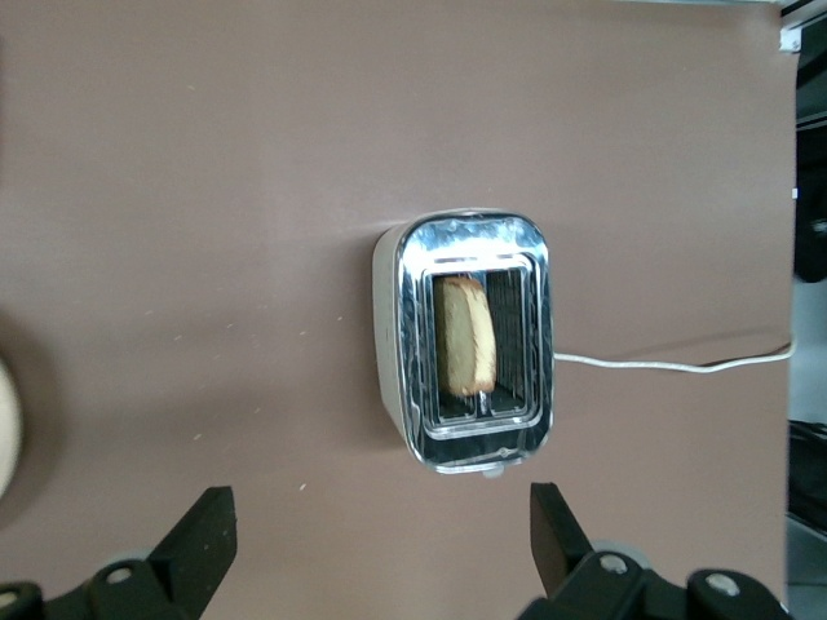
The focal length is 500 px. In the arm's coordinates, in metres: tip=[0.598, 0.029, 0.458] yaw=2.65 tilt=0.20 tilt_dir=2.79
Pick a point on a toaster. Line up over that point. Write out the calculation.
Toaster: pixel (403, 342)
Going straight down, the gripper lands at: (331, 329)
Gap right in the picture ≈ 0.059 m
Gap up in the picture ≈ 0.006 m, after correcting for the viewing angle (in raw pixels, the point is below the landing spot)
Picture right, in the arm's axes = (cos(yaw), sin(yaw)) = (cos(2.65), sin(2.65)) = (-0.882, 0.472)
Picture up, in the arm's axes = (-sin(yaw), cos(yaw)) = (-0.472, -0.882)
Move = gap right · picture right + gap up · picture up = 0.059 · (-0.882, 0.472) + 0.006 · (-0.472, -0.882) = (-0.055, 0.023) m
New position = tip + move = (0.598, 0.029) + (-0.055, 0.023) = (0.543, 0.052) m
Distance to move = √((-0.055)² + 0.023²) = 0.060 m
Lined up to begin with (within 0.02 m)? 0.060 ≥ 0.02, so no
